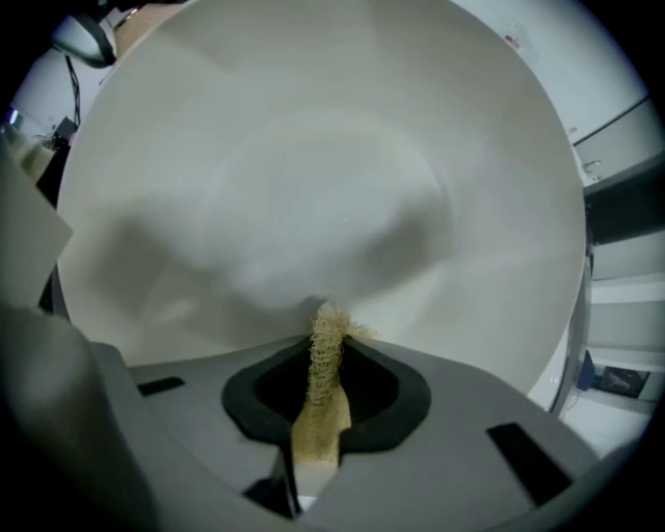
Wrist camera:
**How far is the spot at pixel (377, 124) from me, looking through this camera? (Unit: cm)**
9.7

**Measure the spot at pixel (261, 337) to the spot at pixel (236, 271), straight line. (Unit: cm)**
4.9

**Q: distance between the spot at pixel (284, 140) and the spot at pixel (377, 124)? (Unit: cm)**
7.3

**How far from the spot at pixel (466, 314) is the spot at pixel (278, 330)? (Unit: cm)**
14.2

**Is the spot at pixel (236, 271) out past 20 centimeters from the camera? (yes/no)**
no

